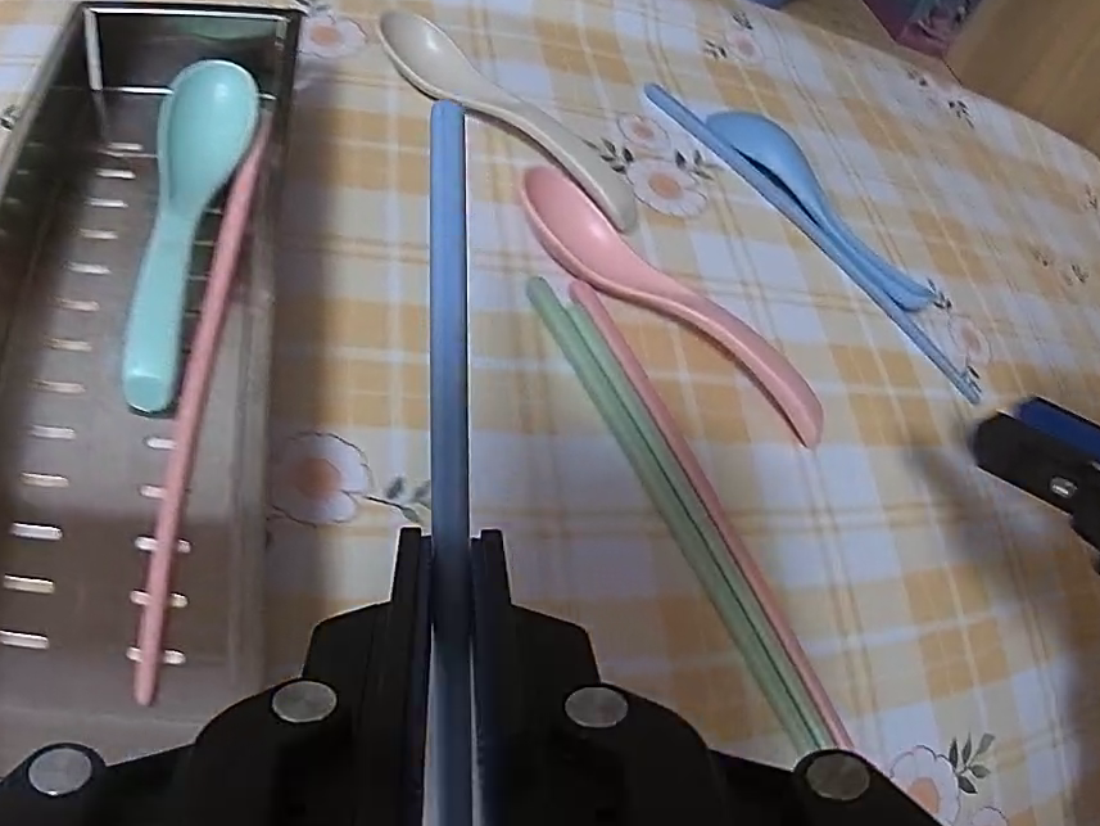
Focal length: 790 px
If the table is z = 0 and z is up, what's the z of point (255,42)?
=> 2.9 centimetres
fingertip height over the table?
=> 8.7 centimetres
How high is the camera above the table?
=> 21.0 centimetres
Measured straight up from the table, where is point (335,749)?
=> 12.5 centimetres
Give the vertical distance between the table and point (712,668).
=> 0.0 centimetres
